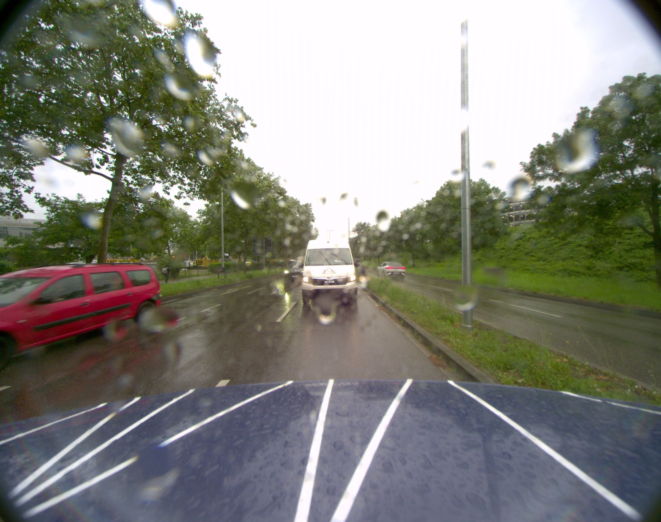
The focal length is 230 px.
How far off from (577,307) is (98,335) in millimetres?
15242

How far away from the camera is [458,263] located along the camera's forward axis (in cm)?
3277

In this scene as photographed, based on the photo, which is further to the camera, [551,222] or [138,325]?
[551,222]

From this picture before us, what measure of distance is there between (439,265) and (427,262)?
4866mm

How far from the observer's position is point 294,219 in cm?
4455

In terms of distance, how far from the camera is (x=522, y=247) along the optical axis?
84.1ft

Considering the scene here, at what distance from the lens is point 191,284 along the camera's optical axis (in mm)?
16670

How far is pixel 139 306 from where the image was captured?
6035mm

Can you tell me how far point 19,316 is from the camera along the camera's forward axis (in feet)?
12.4

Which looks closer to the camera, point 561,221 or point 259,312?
point 259,312

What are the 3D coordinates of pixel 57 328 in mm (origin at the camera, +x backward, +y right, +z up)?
(-4236, -5000, -1185)

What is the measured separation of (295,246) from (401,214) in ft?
86.7

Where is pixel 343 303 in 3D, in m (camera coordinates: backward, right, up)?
(-7.72, 0.39, -1.32)

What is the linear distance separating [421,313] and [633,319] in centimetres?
769

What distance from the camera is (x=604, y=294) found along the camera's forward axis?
961cm

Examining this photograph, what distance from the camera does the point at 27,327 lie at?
12.6 ft

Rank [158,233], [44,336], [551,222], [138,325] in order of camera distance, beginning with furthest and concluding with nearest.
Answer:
[158,233] > [551,222] > [138,325] > [44,336]

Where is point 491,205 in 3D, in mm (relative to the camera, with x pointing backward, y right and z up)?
(-23054, 15831, 5739)

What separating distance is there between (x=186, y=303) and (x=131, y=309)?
4791 mm

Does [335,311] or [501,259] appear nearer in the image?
[335,311]

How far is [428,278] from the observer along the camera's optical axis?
2332 cm

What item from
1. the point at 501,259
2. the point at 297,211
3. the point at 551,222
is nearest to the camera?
the point at 551,222

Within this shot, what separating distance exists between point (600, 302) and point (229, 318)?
13.4 m
